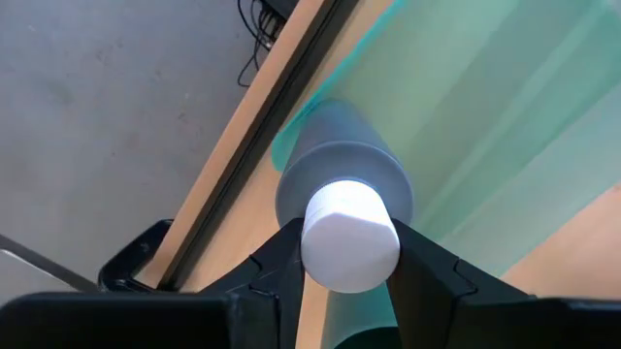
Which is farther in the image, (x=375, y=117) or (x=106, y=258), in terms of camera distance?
(x=106, y=258)

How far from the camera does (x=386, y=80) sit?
0.252 m

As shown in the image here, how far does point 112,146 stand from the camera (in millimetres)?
1124

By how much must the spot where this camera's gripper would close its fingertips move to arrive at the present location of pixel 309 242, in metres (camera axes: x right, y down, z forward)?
(-0.011, -0.002, -0.025)

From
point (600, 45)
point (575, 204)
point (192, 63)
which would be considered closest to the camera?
point (600, 45)

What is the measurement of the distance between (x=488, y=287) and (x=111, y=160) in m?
1.327

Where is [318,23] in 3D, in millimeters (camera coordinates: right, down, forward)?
(4, -116, 236)

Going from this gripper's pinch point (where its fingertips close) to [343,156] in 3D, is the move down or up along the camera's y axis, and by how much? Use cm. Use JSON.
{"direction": "up", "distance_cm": 2.6}

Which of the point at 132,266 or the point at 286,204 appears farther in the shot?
the point at 132,266

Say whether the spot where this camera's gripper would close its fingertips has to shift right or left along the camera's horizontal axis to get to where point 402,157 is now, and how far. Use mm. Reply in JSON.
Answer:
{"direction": "right", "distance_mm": 66}

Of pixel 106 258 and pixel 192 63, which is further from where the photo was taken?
pixel 106 258

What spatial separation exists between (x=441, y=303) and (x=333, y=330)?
5.55 inches

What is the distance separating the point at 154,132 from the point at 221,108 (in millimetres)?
262

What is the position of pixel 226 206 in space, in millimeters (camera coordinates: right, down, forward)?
(-79, 26, 285)

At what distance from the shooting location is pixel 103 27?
1.017m

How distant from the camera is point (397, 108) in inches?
10.14

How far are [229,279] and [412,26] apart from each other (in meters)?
0.242

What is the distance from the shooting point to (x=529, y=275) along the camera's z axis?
11.65 inches

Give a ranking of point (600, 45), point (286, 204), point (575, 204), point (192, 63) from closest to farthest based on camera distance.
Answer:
point (286, 204) → point (600, 45) → point (575, 204) → point (192, 63)

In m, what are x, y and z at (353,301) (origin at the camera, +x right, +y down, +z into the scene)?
(0.025, 0.078, 0.198)

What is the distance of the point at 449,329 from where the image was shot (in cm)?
6.1

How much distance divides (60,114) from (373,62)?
1.276 m

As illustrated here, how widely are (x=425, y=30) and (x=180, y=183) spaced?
3.561 feet

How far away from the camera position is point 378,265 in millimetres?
86

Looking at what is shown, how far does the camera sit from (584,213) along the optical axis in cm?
27.7

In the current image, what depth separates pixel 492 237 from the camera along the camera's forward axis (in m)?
0.287

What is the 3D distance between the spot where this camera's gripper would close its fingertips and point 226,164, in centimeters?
18.1
